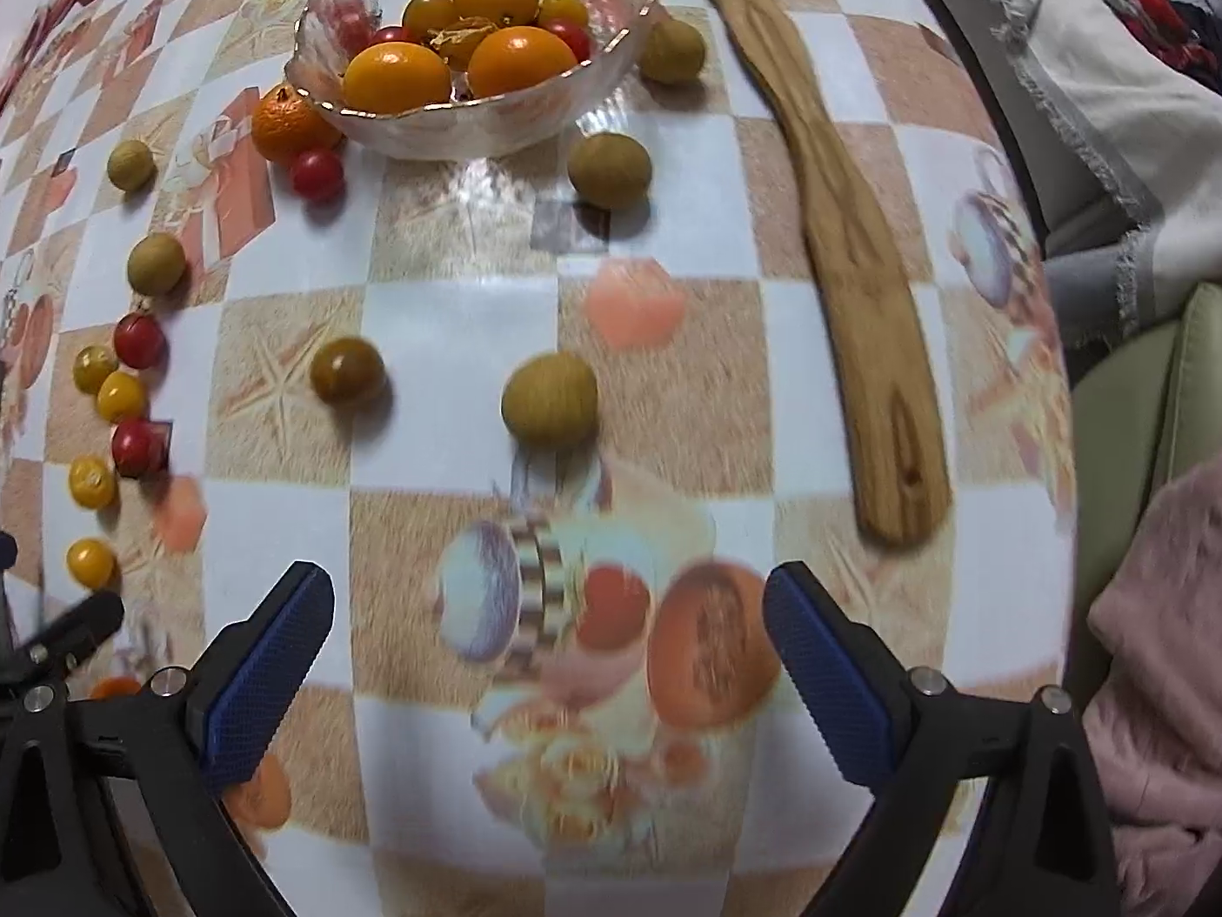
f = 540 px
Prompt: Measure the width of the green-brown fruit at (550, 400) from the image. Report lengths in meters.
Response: 0.025 meters

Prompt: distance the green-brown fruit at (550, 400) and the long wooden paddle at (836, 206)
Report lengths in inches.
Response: 4.3 inches

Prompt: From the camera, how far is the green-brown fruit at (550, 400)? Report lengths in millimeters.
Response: 133 millimeters

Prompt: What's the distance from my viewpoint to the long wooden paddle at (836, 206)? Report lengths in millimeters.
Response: 141 millimeters

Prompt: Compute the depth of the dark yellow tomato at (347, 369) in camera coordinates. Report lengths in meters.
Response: 0.140 meters

